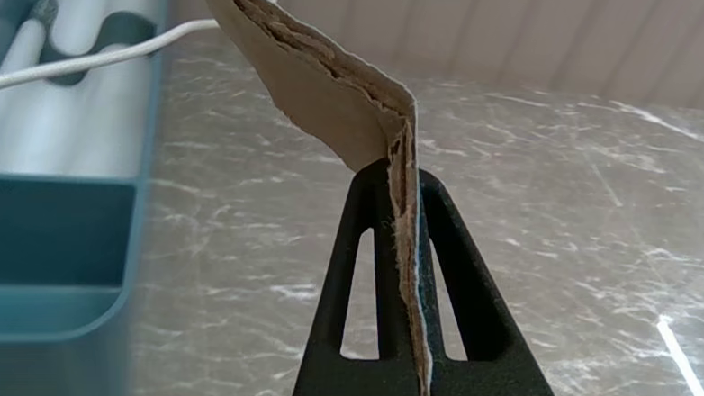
From the viewpoint of this photo, point (x=602, y=331) is 54.2cm away.
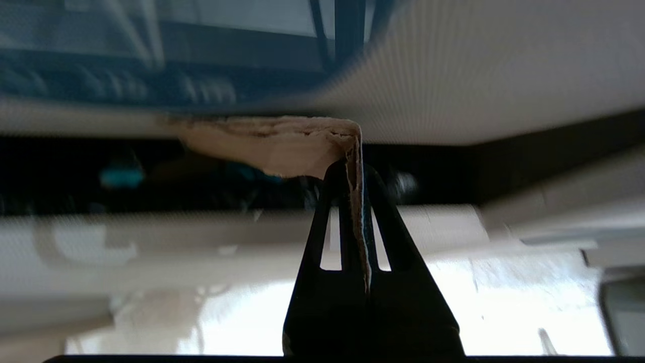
From the viewpoint of this photo, point (x=639, y=331) is 76.0cm away.
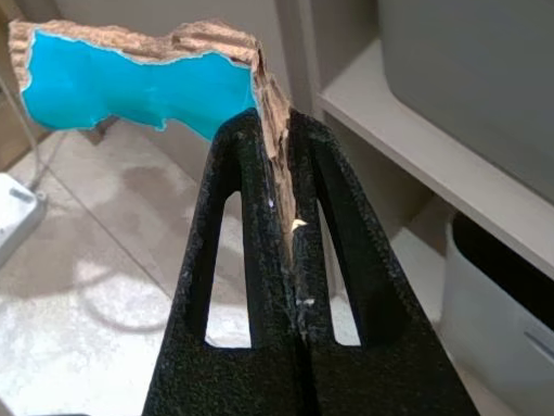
From the viewpoint of this photo, point (x=461, y=100) is 38.5cm away.
